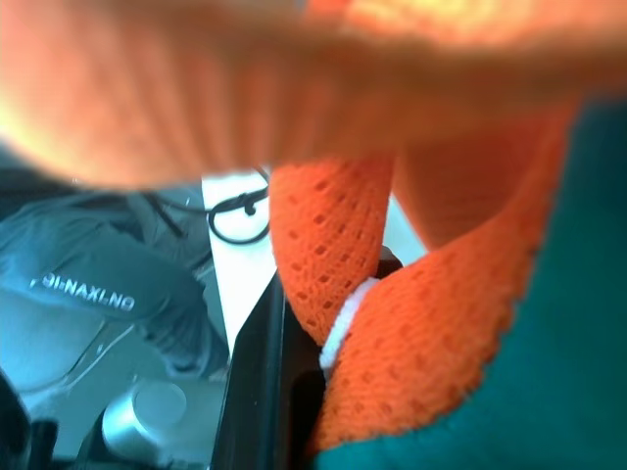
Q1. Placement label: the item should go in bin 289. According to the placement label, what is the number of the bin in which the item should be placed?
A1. The item should be placed in bin 289.

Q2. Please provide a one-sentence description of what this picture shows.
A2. The picture shows a blurry close-up of orange perforated or knitted material with a white band and a dark teal area beside it, with a white surface, a black cable, dark clothing bearing white lettering and a silver cylindrical object in the background.

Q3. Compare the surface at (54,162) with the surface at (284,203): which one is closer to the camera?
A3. The surface at (284,203) is nearer.

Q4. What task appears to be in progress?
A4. The task appears to involve handling soft, textured material, although its exact purpose is unclear.

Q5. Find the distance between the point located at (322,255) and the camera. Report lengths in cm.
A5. About 6.1 cm.

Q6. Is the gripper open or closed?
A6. It cannot be determined with certainty, as the gripper's jaws are not clearly visible.

